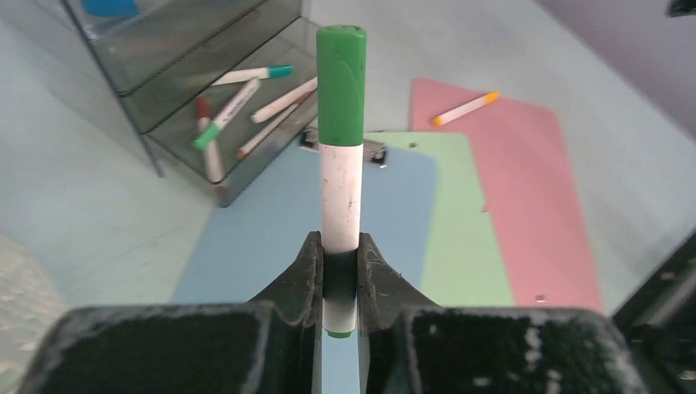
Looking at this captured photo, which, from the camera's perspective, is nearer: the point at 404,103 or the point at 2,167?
the point at 2,167

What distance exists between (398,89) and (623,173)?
13.04 inches

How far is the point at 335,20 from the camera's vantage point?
0.52 meters

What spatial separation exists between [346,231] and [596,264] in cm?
41.1

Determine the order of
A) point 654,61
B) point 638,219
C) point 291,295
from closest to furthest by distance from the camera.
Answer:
1. point 291,295
2. point 638,219
3. point 654,61

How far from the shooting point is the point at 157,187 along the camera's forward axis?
1.152 ft

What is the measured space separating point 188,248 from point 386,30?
0.41m

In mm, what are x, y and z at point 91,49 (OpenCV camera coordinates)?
(-162, -93, 219)

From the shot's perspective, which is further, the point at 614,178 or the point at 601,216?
the point at 614,178

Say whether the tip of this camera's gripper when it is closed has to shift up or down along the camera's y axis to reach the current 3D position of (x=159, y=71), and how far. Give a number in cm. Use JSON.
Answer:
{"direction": "up", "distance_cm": 12.0}

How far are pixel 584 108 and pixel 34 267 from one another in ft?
2.27

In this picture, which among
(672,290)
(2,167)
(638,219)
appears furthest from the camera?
(638,219)

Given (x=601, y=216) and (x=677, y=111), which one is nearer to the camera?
(x=601, y=216)

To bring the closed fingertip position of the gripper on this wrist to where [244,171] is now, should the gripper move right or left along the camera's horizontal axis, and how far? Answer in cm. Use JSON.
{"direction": "left", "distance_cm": 9.9}

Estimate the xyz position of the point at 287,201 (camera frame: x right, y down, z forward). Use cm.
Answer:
(-6.4, 0.3, 36.2)

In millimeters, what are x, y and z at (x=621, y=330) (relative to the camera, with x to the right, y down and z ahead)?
(291, 141, 374)

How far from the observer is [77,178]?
0.34 metres

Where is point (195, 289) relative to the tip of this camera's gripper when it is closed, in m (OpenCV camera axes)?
(-0.136, 0.064, 0.164)

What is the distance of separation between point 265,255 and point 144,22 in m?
0.21

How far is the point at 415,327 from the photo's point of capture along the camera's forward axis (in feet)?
0.11

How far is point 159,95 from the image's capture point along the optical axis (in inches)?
11.67

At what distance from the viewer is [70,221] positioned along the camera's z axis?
0.32 meters

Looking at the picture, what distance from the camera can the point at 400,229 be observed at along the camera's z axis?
366 millimetres

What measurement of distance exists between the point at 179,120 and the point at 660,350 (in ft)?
1.79

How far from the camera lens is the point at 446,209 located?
38.7 centimetres

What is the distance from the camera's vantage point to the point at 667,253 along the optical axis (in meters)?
0.43

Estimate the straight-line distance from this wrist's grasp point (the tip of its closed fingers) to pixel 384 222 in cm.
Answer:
22.1
